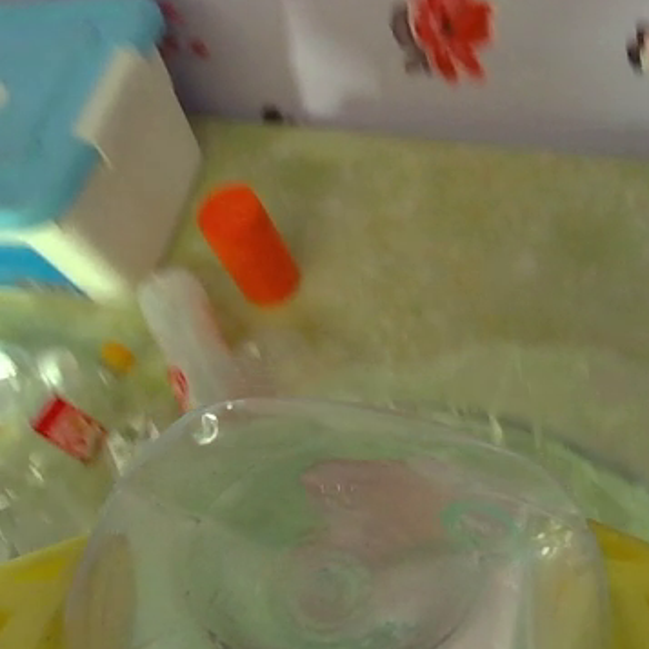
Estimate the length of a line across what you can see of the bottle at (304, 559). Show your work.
Physical size ≈ 5.8 cm
Opposite edges: (82, 559), (600, 559)
Apparent size = 600 - 82 = 518 px
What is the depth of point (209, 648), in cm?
8.4
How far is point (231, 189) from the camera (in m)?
0.545
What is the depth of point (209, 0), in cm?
64.1
